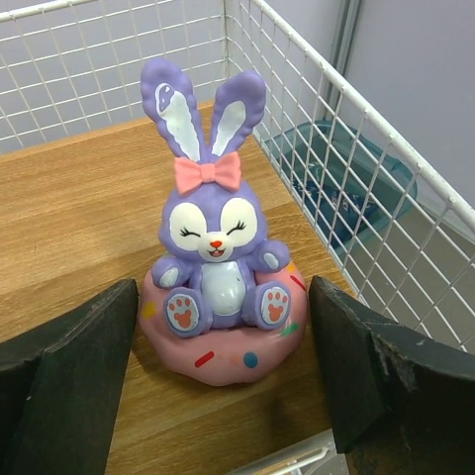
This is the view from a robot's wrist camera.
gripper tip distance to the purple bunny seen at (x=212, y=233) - 3.4 centimeters
